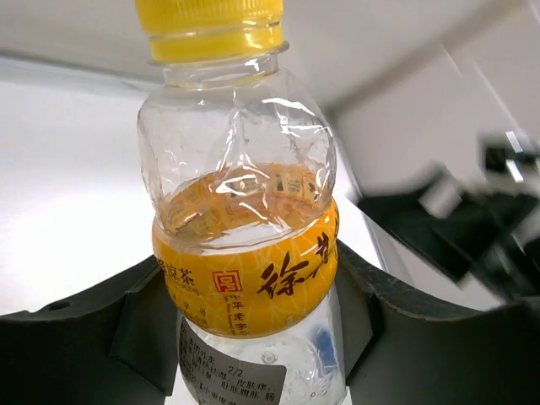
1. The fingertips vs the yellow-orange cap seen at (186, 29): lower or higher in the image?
lower
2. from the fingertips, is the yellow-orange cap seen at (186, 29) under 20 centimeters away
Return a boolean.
true
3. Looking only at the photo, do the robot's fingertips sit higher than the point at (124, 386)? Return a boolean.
true
